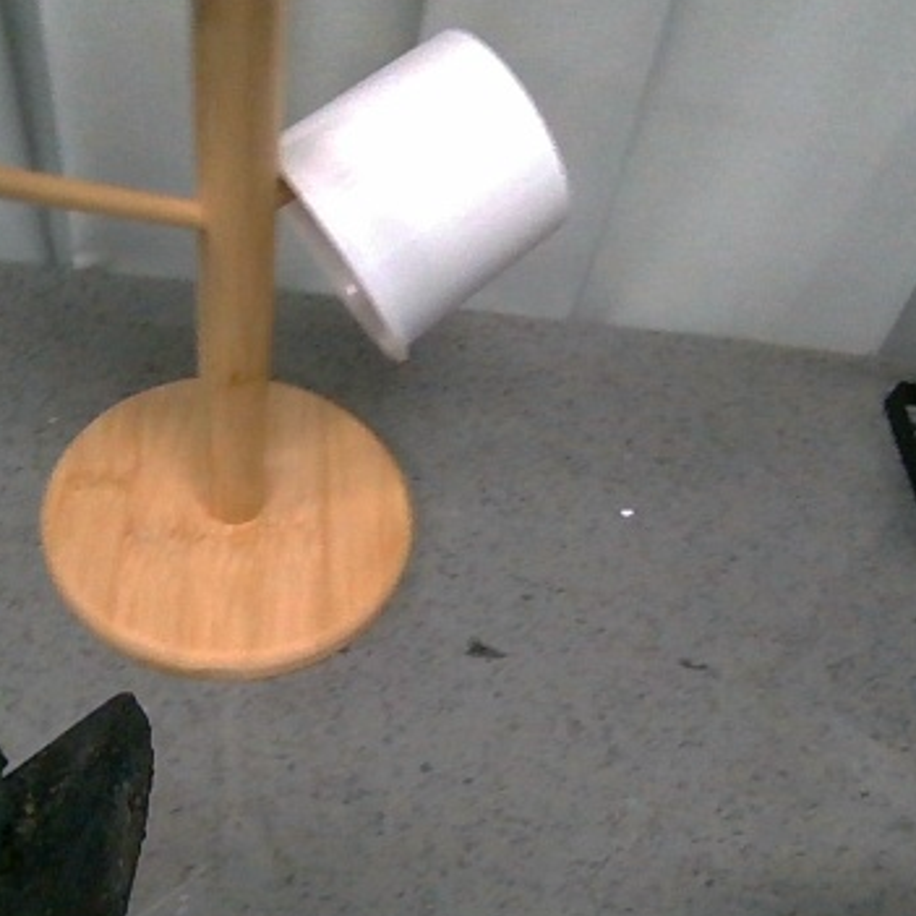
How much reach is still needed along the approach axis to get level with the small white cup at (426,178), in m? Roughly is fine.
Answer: Roughly 0.21 m.
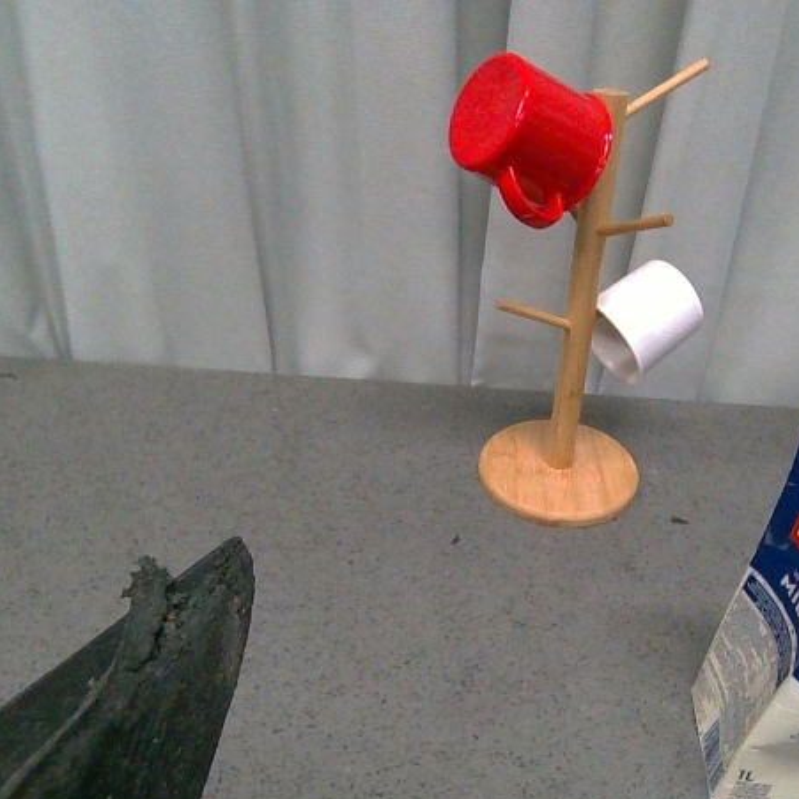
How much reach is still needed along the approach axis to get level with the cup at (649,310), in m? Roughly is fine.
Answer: Roughly 0.40 m.
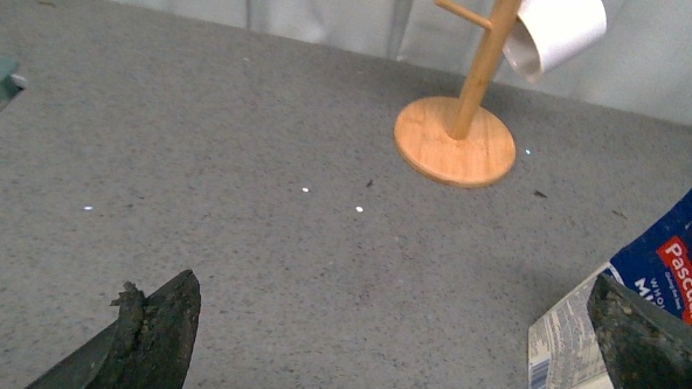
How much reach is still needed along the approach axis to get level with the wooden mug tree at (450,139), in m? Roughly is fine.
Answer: Roughly 0.38 m.
